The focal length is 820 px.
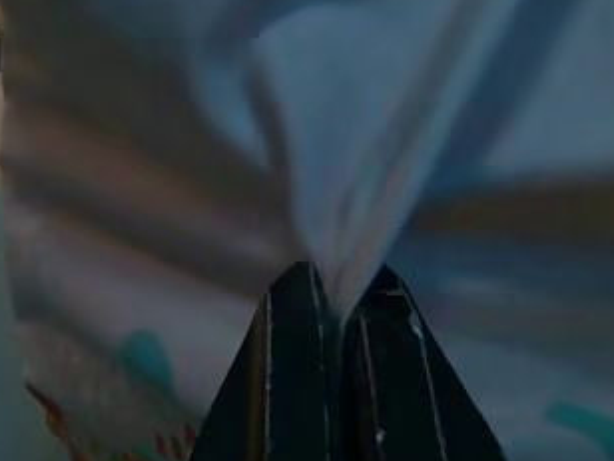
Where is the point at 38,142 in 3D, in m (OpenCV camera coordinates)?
(-0.055, -0.018, 0.164)

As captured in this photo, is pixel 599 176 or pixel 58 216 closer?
pixel 599 176

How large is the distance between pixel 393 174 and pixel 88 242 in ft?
0.270

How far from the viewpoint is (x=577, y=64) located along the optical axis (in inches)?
4.31

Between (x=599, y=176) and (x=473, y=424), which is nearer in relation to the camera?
(x=473, y=424)

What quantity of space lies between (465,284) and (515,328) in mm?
11

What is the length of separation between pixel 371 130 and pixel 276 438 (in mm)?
47

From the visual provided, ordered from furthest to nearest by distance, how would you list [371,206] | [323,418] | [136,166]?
[136,166] > [371,206] > [323,418]

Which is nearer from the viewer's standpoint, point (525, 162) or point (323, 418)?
point (323, 418)

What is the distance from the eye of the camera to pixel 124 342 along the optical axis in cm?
15.3

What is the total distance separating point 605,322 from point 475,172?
31 millimetres

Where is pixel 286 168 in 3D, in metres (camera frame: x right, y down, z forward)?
(-0.003, -0.009, 0.112)

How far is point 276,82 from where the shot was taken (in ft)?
0.374

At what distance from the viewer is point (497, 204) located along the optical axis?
0.367ft

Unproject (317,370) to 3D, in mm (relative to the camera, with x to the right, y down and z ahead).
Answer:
(1, 14, 83)

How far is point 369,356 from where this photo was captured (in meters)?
0.084

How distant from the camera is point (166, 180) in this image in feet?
0.451

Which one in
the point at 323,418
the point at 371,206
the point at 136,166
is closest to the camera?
the point at 323,418

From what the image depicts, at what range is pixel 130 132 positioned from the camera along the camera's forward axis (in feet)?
0.462

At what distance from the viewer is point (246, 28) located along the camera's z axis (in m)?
0.119

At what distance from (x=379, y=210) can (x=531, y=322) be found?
34 millimetres

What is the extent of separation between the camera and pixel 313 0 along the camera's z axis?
119 mm
